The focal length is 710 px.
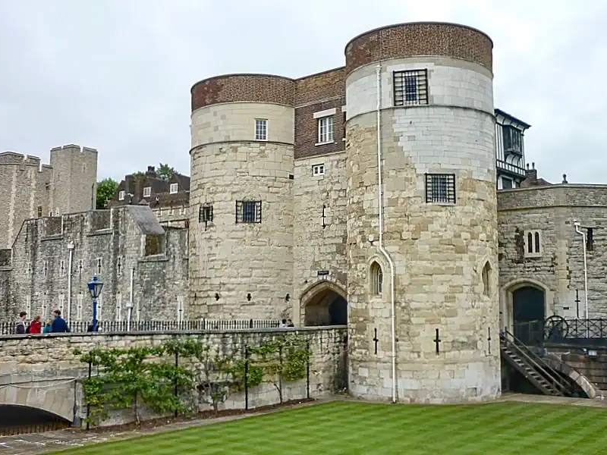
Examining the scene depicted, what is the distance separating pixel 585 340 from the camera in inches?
854

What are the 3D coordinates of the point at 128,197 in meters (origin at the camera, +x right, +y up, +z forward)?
(-15.95, 2.73, 64.83)

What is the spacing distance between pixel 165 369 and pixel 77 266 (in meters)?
18.7

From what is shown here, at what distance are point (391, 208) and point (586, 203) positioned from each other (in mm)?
8191

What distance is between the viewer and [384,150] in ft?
66.7

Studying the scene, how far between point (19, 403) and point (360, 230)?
1030cm

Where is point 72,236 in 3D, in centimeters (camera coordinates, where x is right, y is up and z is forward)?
(-1120, -46, 3446)

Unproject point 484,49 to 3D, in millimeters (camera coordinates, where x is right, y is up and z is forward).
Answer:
(5430, 5338, 21271)

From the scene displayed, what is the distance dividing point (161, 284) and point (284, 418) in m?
12.3

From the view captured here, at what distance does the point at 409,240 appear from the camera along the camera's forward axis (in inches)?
774

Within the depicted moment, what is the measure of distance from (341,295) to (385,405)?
257 inches

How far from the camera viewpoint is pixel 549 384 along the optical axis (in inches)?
822

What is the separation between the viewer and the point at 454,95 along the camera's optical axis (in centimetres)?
2032

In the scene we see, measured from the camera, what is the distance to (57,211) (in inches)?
2154

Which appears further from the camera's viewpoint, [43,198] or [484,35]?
[43,198]

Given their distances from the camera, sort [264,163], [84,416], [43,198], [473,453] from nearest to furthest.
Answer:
[473,453]
[84,416]
[264,163]
[43,198]

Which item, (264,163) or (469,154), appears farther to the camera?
(264,163)

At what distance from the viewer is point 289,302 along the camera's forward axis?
1006 inches

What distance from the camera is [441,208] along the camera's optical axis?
1973cm

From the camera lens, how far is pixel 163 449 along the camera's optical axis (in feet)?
43.7

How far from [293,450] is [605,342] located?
1217 cm

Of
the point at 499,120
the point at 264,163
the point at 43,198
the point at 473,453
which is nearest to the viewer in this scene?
the point at 473,453

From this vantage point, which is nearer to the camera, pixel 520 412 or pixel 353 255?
pixel 520 412
